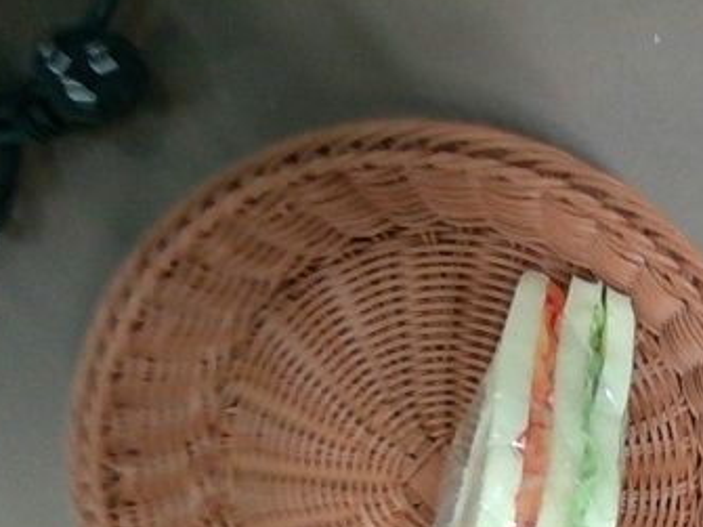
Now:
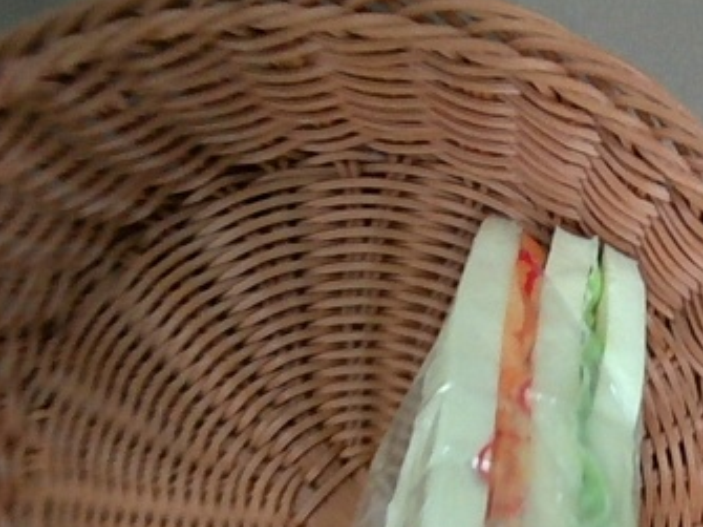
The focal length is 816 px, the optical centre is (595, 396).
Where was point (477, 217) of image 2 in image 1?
[519, 268]
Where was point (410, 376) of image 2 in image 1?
[476, 380]
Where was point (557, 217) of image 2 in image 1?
[574, 266]
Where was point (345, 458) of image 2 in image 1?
[434, 437]
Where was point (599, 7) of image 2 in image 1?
[601, 113]
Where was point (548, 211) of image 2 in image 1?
[568, 262]
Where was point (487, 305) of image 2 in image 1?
[524, 337]
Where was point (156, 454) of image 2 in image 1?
[307, 436]
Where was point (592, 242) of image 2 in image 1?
[598, 286]
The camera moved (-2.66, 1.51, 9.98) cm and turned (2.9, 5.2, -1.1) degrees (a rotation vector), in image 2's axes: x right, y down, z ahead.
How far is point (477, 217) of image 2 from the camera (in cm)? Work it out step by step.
Same point in image 1: (519, 268)
Lens distortion: small
Corrected for the turn = (519, 268) rotated by (-2.9, -5.2, 1.1) degrees = (446, 307)
Shift in y = 307 - 217 = 90 px
Pixels from centre = 307 - 396 = -89 px
Depth = (focal length * move down - pixels from centre * move ahead) / shift = (816 * 1.51 - (-89) * 9.98) / 90 = (1232.16 - (-888.22)) / 90 = 2120.38 / 90 = 23.6 cm
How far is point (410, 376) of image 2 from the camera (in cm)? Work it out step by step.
Same point in image 1: (476, 380)
Lens distortion: small
Corrected for the turn = (476, 380) rotated by (-2.9, -5.2, 1.1) degrees = (399, 418)
Shift in y = 418 - 376 = 42 px
Pixels from centre = 418 - 396 = 22 px
Depth = (focal length * move down - pixels from centre * move ahead) / shift = (816 * 1.51 - 22 * 9.98) / 42 = (1232.16 - 219.56) / 42 = 1012.6 / 42 = 24.1 cm
